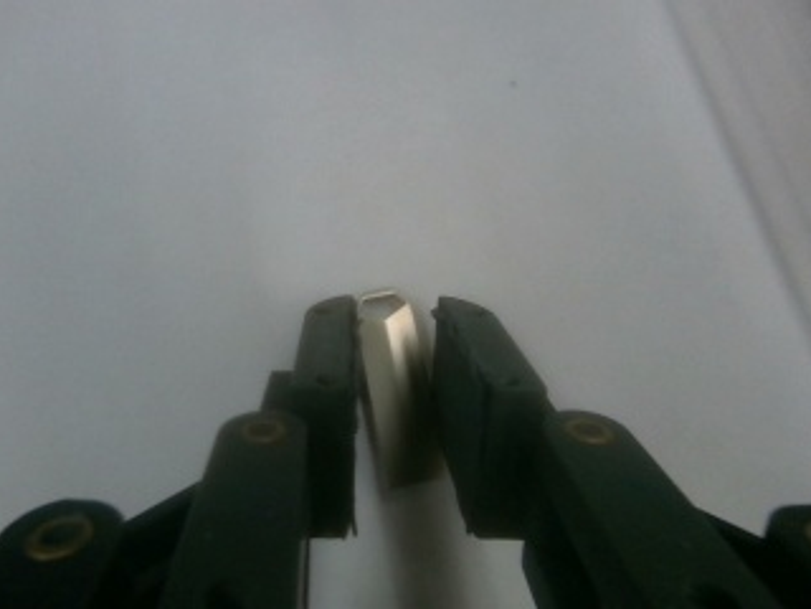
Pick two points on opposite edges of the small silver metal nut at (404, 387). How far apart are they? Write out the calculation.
True span ≈ 1.1 cm
Endpoints: (368, 392), (429, 384)
Apparent span = √((429 - 368)² + (392 - 384)²) = 62 px
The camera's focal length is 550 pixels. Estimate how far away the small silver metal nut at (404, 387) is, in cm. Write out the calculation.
Distance = focal length · true span / apparent span = 550 · 1.1 / 62 = 9.8 cm
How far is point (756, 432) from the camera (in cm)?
11.3
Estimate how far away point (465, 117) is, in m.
0.129
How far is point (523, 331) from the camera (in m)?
0.117
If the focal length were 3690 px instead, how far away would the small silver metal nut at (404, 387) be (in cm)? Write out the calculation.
Distance = focal length · true span / apparent span = 3690 · 1.1 / 62 = 65.5 cm
